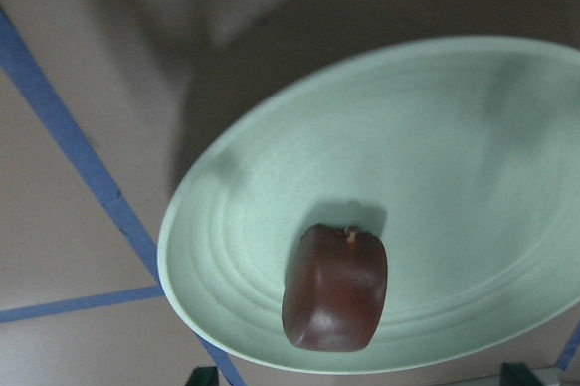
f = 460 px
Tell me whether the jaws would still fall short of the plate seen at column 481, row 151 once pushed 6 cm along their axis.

No.

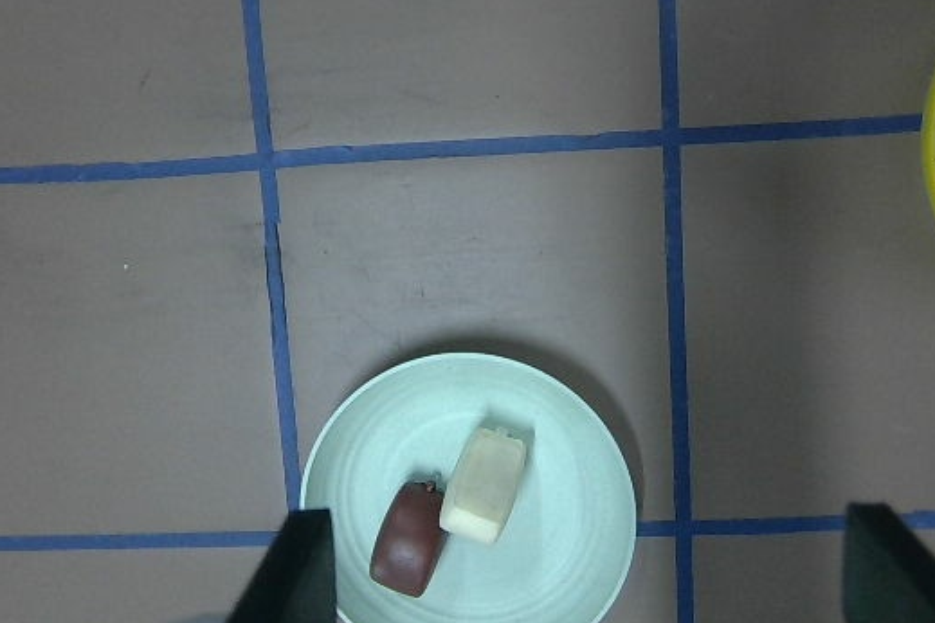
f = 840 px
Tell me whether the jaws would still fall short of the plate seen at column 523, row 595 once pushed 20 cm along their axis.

Yes.

